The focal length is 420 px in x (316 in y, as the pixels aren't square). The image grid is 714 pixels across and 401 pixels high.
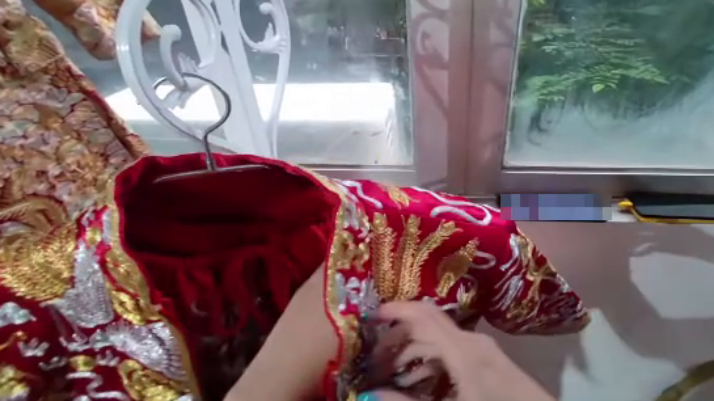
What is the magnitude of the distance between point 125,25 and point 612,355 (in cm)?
125.0

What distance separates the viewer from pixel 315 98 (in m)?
1.138

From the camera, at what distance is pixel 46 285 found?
304mm

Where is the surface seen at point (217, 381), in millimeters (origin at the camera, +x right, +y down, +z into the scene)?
(-99, 166, 378)

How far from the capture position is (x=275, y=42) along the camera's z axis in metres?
0.372

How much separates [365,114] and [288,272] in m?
0.873

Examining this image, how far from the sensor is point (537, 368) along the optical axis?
1.187 metres

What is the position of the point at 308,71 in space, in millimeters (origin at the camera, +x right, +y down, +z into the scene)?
(-78, -262, 619)

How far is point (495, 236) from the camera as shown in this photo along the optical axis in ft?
1.256

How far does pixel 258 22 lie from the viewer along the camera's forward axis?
0.347 metres

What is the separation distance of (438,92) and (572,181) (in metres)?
0.339

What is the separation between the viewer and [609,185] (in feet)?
2.423

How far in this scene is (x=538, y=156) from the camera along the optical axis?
698 millimetres

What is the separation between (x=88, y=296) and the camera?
0.305 m

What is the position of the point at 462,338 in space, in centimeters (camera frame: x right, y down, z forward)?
(6.4, 10.5, 28.7)
